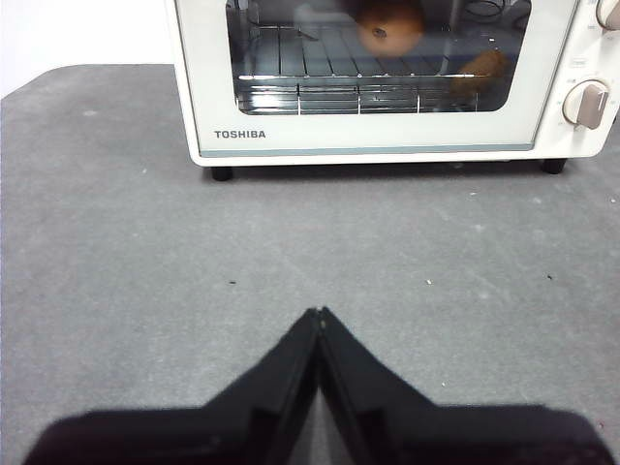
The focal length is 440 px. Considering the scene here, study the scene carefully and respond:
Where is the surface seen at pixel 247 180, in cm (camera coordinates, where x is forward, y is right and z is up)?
(41.2, -6.6, 4.9)

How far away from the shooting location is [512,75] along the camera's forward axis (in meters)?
0.356

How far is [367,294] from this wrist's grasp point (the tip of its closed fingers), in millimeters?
172

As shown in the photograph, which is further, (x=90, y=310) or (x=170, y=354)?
(x=90, y=310)

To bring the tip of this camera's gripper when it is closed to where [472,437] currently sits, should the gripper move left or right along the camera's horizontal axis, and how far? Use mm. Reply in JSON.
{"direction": "right", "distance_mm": 17}

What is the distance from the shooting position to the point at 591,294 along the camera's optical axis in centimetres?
29.4

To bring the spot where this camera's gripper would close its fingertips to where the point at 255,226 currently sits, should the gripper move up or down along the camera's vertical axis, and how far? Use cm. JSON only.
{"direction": "up", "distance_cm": 3.5}

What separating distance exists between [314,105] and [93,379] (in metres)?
0.254

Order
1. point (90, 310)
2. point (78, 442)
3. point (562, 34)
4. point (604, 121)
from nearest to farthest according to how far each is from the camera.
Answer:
point (78, 442) < point (90, 310) < point (562, 34) < point (604, 121)

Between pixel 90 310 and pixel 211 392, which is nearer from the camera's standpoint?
pixel 211 392

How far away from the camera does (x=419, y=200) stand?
1.272ft

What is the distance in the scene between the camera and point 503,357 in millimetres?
252

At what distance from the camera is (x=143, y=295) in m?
0.289

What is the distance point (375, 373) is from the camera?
9.0 cm

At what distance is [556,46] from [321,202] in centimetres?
22.0

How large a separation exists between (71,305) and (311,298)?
15.3cm

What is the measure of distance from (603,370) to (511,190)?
195 millimetres

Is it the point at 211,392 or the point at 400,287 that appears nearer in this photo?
the point at 211,392

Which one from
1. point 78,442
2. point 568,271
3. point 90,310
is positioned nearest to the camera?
point 78,442

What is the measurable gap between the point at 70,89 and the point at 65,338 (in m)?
0.474

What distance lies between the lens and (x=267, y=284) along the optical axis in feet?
0.981

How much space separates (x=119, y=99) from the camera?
581mm

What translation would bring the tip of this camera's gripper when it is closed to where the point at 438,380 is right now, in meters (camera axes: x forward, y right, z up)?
(0.116, 0.065, -0.050)

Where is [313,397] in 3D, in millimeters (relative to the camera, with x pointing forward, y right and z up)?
(114, -1, -43)

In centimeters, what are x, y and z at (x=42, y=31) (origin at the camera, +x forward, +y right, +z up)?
(67.7, -42.3, 31.1)

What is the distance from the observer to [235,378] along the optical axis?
240 mm

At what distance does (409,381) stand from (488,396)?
0.041 metres
